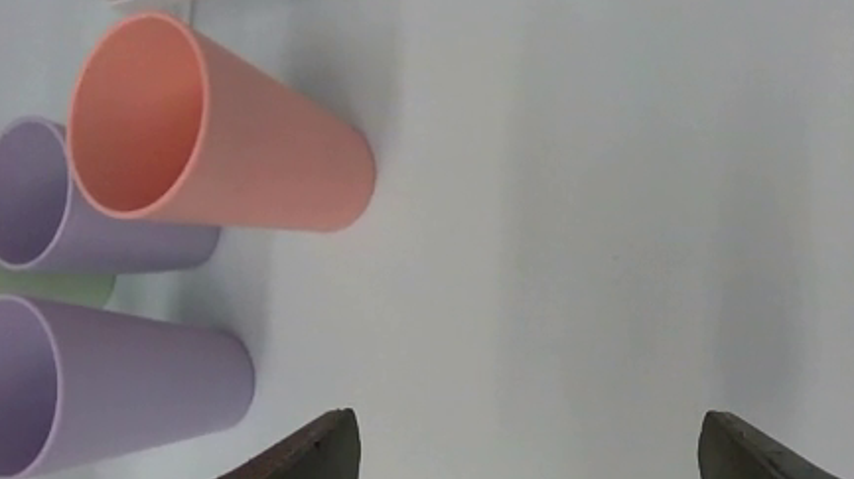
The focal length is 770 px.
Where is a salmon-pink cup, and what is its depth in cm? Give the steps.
Pixel: (158, 75)
Opposite edges: (72, 111), (359, 133)
Span in the image = sqrt((359 - 72)**2 + (133 - 111)**2) = 288 px
Real span ~ 13.1 cm
Depth = focal length * real span / span in the image = 770 * 13.1 / 288 = 35.0 cm
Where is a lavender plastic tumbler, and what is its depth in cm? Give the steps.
Pixel: (32, 416)
Opposite edges: (91, 461), (112, 313)
Span in the image = sqrt((112 - 91)**2 + (461 - 313)**2) = 149 px
Real span ~ 7.2 cm
Depth = focal length * real span / span in the image = 770 * 7.2 / 149 = 37.2 cm
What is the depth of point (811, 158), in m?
0.32
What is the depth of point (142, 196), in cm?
34.7
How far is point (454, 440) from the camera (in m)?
0.39
